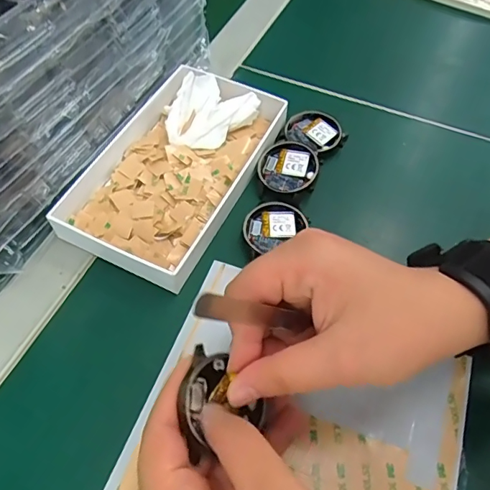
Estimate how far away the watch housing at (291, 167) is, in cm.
34.9
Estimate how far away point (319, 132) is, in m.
0.371
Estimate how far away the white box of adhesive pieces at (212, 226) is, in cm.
34.6
